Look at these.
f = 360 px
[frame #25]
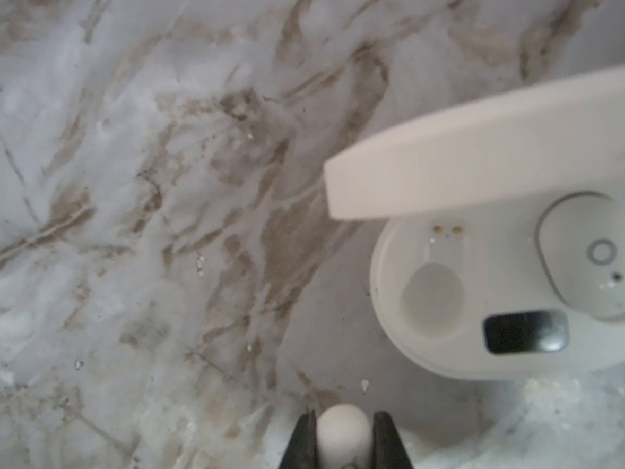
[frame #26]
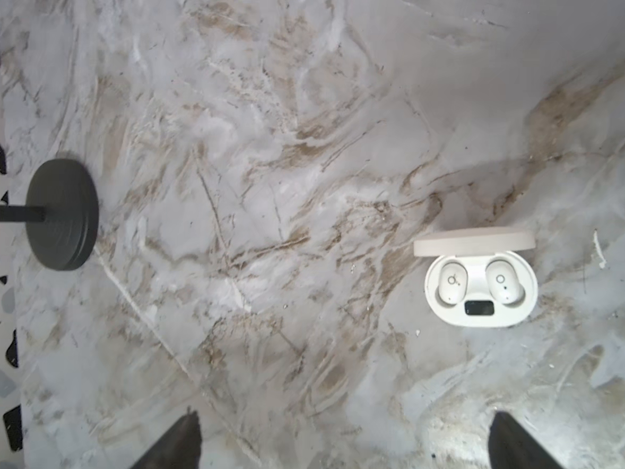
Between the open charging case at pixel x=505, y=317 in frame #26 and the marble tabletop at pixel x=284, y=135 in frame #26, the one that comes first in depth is the open charging case.
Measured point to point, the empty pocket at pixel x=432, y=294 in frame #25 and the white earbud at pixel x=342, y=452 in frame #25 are 44 mm apart.
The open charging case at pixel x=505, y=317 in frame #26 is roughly 59 mm across.
